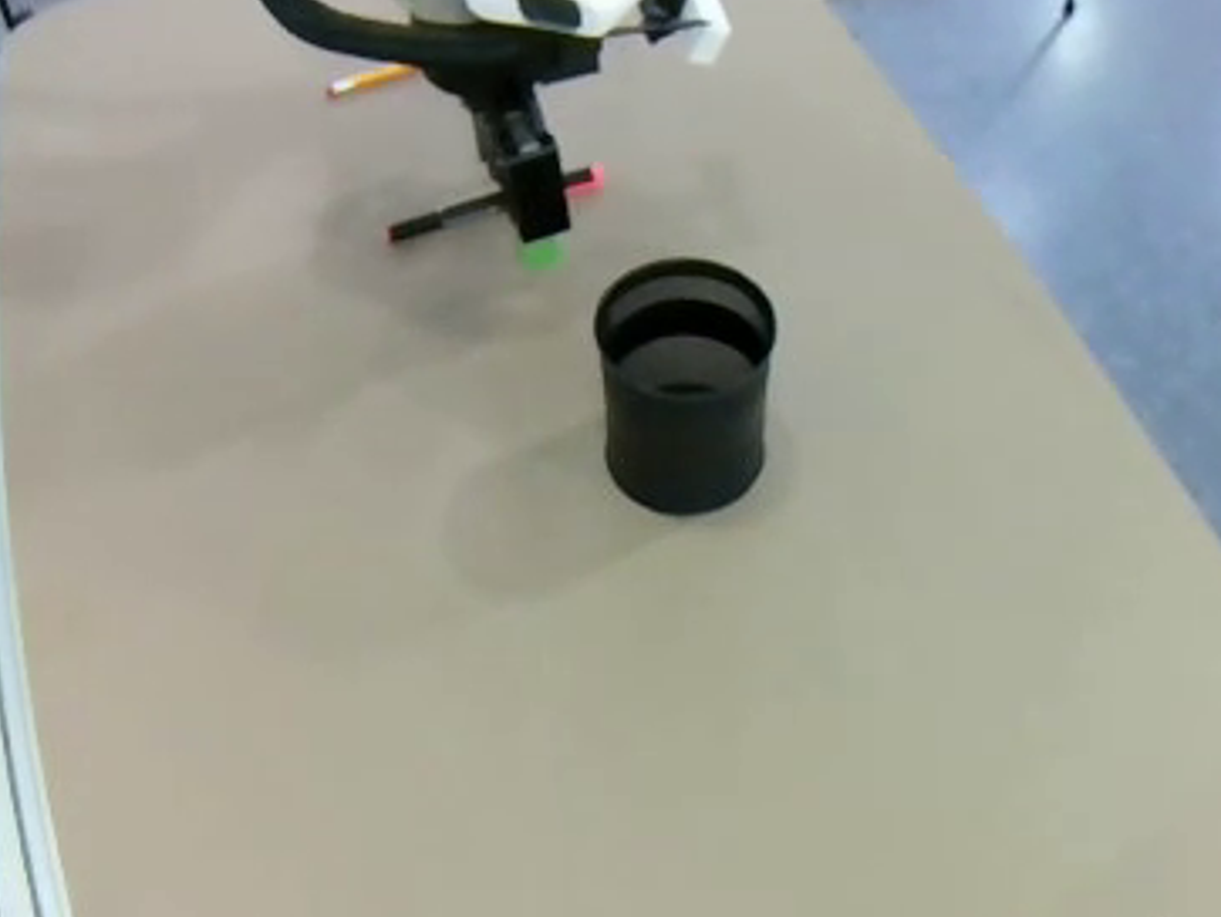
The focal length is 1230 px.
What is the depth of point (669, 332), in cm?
57.0
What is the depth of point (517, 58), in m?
0.529
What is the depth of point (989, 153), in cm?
209.7
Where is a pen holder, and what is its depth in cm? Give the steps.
Pixel: (683, 325)
Endpoints: (684, 261), (684, 514)
Apparent span = 514 - 261 = 253 px
Actual span ≈ 12.3 cm
Distance from the camera = focal length × actual span / apparent span = 1230 × 12.3 / 253 = 59.8 cm
